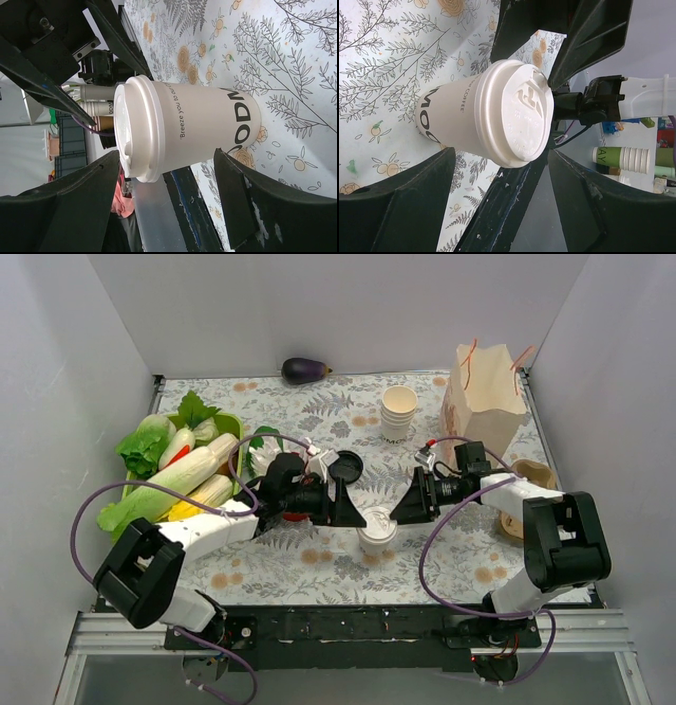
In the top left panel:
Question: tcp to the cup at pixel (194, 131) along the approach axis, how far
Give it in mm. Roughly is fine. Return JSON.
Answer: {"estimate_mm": 19}

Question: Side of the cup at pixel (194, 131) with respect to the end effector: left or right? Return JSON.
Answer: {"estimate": "right"}

